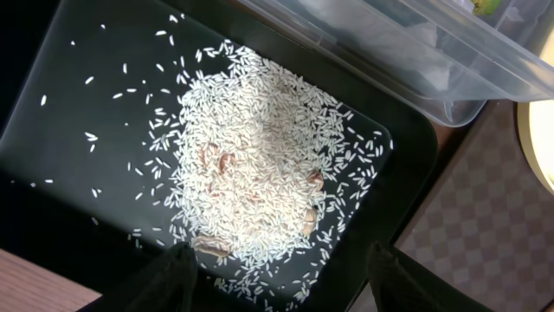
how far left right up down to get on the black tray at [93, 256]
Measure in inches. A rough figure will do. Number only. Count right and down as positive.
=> -5, 3
